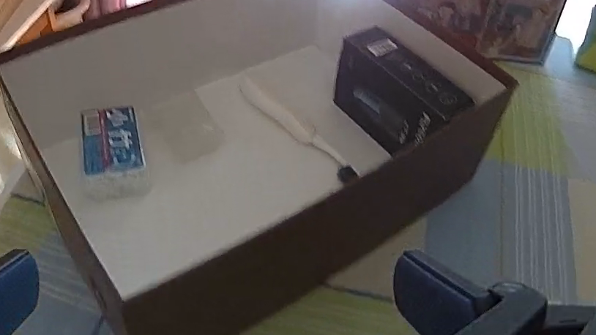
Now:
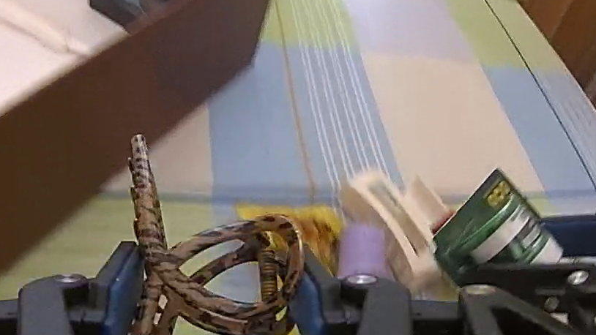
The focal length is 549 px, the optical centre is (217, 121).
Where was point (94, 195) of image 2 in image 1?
[317, 286]
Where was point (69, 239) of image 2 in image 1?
[289, 321]
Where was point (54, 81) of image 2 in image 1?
[312, 208]
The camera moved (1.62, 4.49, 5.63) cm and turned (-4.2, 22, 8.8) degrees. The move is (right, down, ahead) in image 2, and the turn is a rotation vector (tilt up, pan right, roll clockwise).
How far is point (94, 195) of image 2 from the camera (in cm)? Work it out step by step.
Match in image 1: (317, 286)
Lens distortion: too large to triangulate
Estimated depth ≈ 34.3 cm
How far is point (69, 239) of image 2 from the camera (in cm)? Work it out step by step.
Match in image 1: (289, 321)
Lens distortion: too large to triangulate
Estimated depth ≈ 32.2 cm
